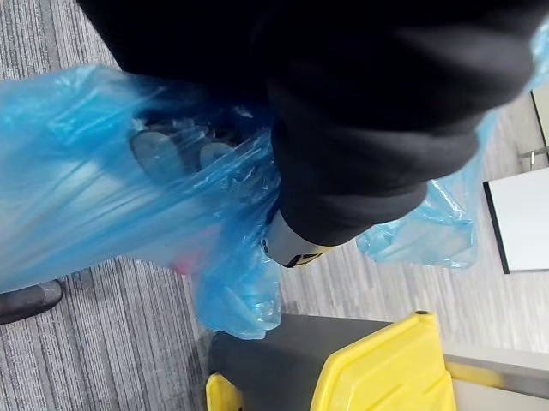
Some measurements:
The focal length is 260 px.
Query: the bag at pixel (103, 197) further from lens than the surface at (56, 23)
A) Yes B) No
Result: B)
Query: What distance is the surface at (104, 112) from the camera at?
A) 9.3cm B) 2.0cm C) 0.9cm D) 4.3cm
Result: A)
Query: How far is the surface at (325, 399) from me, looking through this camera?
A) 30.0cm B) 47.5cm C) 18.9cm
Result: A)
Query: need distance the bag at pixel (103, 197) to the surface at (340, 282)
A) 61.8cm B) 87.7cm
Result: B)
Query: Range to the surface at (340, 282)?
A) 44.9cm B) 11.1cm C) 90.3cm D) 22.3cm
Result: C)
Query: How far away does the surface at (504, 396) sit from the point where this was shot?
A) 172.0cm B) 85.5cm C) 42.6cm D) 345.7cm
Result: C)
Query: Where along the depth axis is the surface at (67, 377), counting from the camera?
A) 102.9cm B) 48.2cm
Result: B)
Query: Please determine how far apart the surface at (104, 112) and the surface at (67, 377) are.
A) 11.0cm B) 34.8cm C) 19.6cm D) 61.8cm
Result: D)
